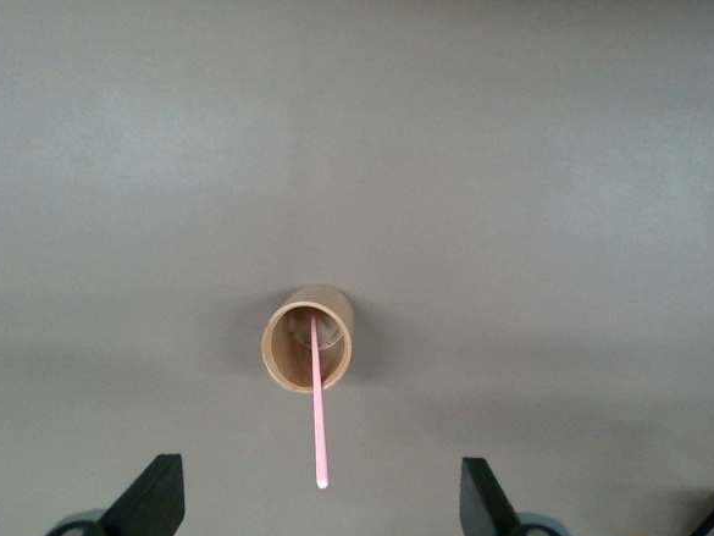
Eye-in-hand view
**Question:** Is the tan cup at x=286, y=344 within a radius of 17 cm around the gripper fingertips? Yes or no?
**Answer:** no

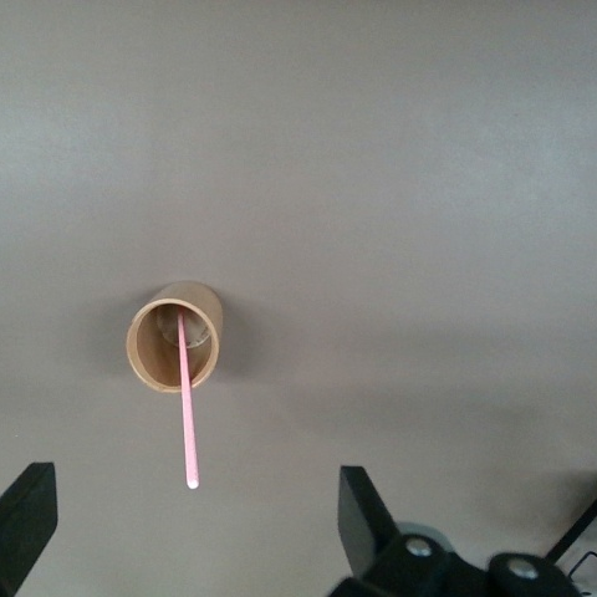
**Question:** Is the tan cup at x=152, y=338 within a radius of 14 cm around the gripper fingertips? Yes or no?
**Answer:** no

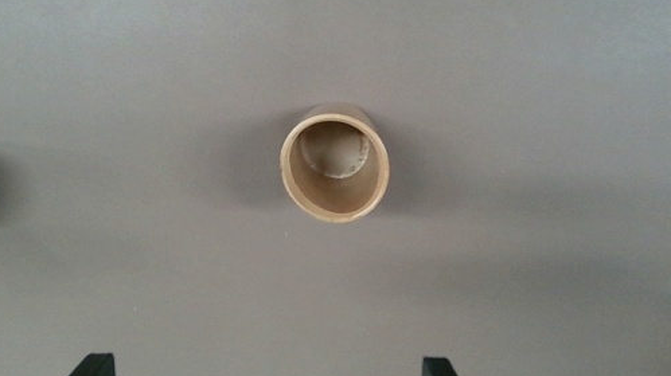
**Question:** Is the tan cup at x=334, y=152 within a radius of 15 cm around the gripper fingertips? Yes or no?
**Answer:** no

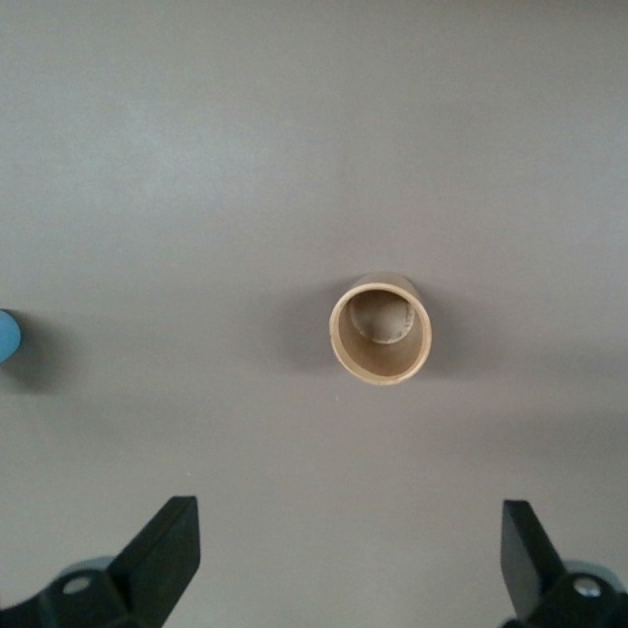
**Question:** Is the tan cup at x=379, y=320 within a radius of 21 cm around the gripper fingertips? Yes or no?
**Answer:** no

